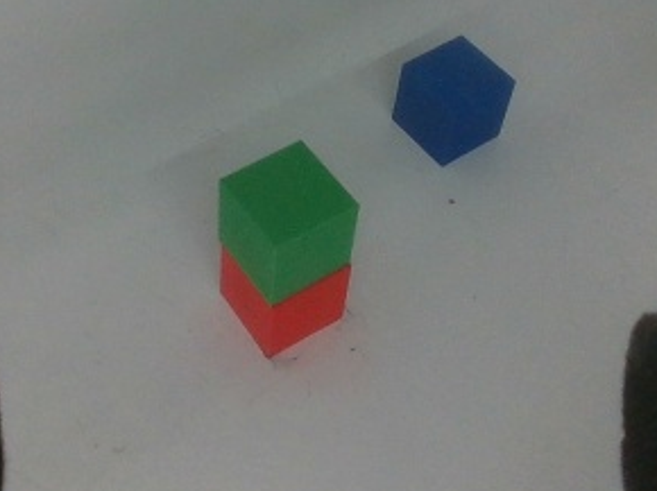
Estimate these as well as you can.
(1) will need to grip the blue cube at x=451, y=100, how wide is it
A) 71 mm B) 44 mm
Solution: A)
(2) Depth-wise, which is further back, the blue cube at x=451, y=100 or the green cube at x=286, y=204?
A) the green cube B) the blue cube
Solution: B)
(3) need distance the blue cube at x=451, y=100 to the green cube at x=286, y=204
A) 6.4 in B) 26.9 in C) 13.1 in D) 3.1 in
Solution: A)
